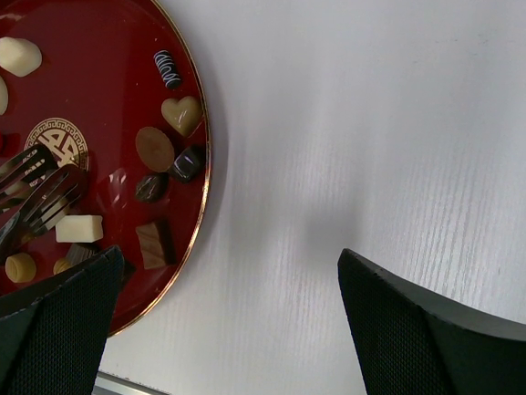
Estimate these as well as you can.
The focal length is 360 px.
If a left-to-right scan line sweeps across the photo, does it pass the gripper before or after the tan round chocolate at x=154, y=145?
after
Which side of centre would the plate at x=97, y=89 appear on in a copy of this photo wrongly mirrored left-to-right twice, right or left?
left
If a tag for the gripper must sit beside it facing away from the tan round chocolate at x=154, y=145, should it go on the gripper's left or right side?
right
